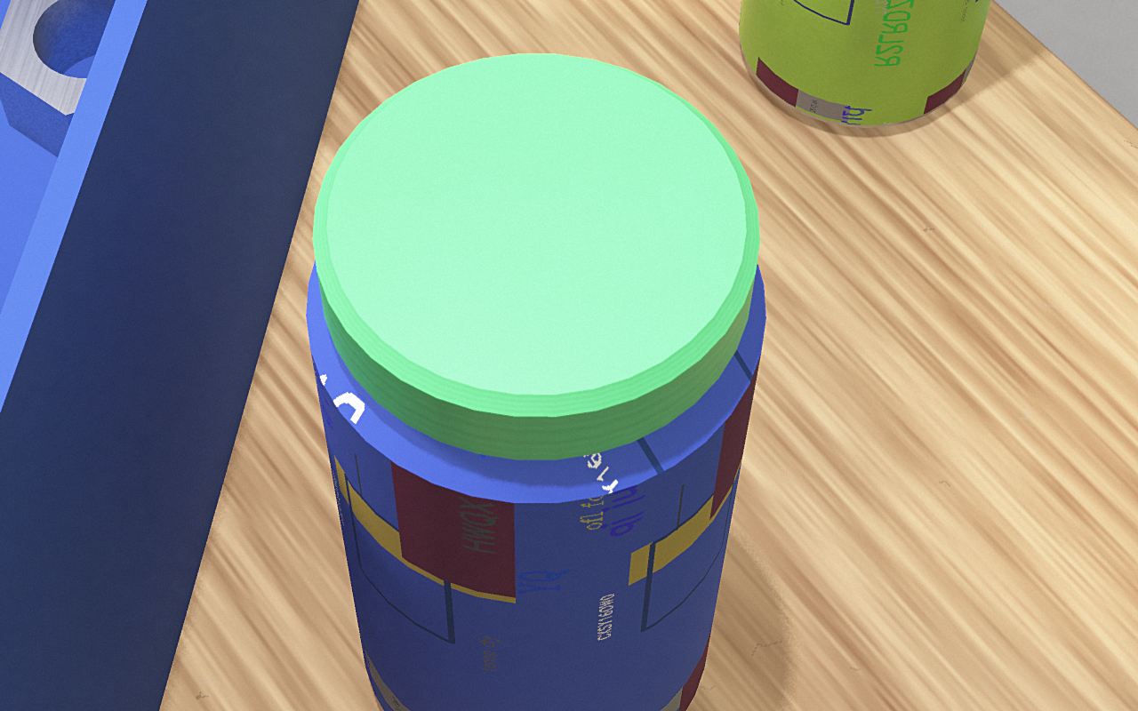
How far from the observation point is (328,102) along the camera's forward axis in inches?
17.47

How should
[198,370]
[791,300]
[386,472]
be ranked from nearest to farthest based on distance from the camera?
[386,472] → [198,370] → [791,300]

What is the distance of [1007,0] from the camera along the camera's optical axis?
1634 mm

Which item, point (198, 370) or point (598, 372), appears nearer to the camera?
point (598, 372)

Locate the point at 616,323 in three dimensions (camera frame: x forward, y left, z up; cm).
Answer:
(25.6, -0.6, 0.4)

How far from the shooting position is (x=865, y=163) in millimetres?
439

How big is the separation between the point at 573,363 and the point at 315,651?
5.63 inches

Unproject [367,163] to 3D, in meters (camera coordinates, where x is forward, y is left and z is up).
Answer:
(0.269, 0.027, 0.026)

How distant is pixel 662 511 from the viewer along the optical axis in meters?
0.278

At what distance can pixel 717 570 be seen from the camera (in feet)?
1.067

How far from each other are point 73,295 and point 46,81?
0.144 m

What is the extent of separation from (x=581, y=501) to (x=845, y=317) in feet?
0.538

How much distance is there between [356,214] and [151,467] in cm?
9.5

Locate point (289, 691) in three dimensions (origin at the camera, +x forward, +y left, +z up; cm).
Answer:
(37.2, 5.1, -6.2)

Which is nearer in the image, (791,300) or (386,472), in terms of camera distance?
(386,472)

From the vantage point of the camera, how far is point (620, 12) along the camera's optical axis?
461 mm

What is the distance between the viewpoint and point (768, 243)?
42.7 centimetres

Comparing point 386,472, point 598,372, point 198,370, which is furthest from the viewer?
point 198,370

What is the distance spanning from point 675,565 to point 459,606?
3.2 centimetres

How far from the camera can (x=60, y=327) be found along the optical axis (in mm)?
283

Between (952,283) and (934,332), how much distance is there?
0.013 metres

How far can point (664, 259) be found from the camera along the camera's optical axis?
10.29 inches
